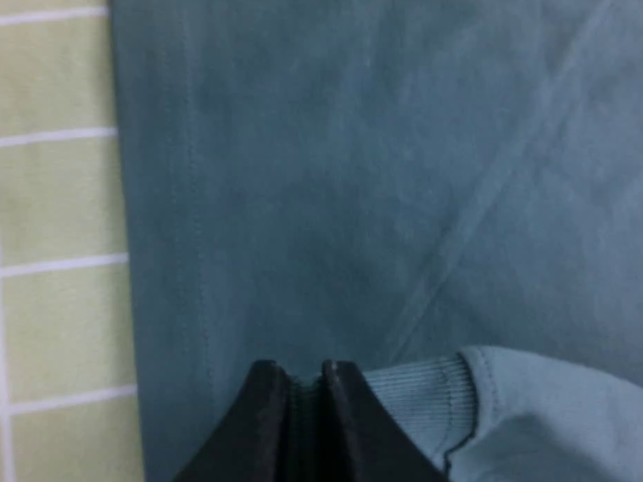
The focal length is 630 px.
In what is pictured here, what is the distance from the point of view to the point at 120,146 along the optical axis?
19.2cm

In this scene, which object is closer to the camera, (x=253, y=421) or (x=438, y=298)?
(x=253, y=421)

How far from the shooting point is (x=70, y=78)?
0.635 feet

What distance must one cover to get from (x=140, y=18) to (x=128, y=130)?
0.122 ft

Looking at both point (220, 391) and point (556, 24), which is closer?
point (220, 391)

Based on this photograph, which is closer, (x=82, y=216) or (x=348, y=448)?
(x=348, y=448)

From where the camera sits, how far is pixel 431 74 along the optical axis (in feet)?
0.68

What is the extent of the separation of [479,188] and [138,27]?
120mm

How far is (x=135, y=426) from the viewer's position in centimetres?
18.2

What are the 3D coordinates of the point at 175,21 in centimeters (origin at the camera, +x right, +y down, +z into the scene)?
(-4.7, -7.0, 20.0)

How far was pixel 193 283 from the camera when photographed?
0.619ft

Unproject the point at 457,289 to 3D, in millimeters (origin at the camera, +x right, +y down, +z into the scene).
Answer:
(43, 15, 200)

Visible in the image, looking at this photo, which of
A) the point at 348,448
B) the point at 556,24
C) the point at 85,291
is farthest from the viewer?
the point at 556,24

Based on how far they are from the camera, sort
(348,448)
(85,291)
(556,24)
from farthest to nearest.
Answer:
(556,24)
(85,291)
(348,448)

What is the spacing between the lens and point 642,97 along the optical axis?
0.711 feet

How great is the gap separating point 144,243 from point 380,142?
0.264ft

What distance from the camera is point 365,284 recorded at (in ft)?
0.64

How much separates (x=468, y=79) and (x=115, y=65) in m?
0.11

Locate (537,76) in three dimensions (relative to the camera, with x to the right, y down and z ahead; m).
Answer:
(0.071, -0.055, 0.214)

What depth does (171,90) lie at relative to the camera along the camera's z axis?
196 millimetres

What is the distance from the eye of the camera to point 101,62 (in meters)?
0.20

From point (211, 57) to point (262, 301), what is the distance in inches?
3.12

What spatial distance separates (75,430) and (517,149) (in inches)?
6.39
